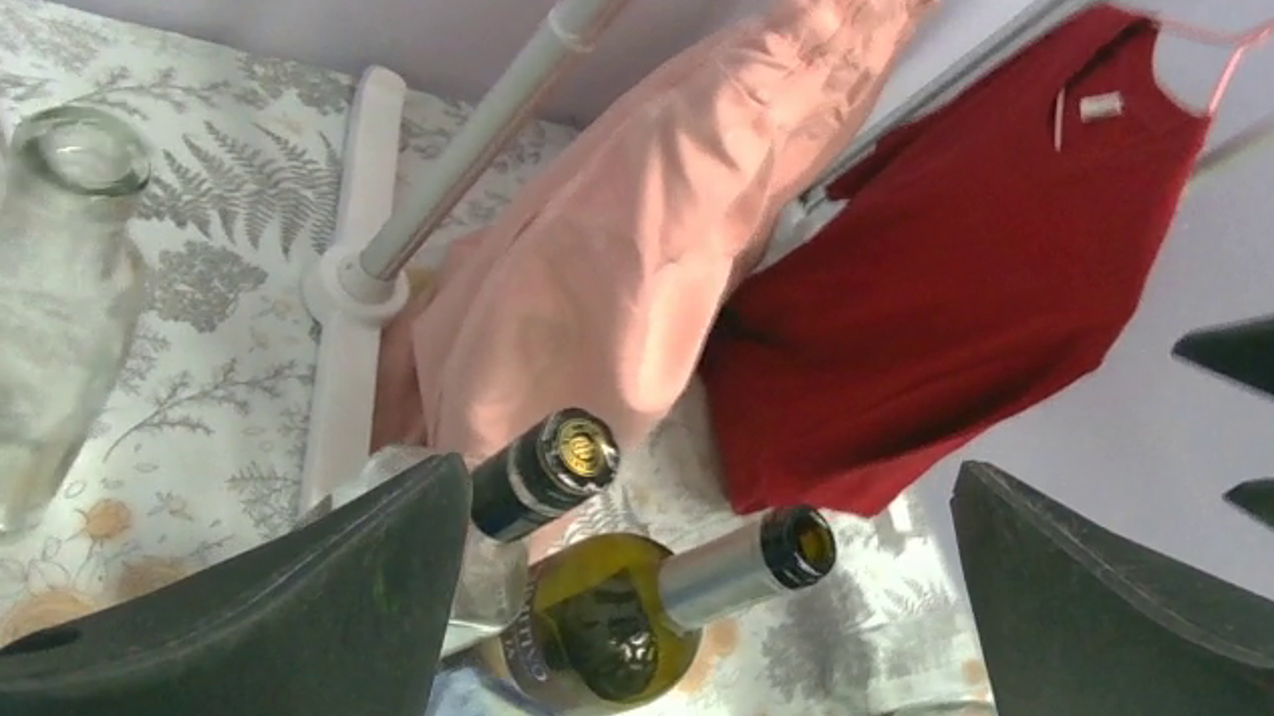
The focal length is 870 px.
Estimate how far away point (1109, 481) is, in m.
0.847
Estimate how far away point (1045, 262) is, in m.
0.519
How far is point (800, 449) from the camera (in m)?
0.557
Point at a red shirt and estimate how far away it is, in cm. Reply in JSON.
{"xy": [950, 304], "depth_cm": 56.4}
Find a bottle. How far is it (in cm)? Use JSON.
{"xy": [31, 286], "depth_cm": 24.9}
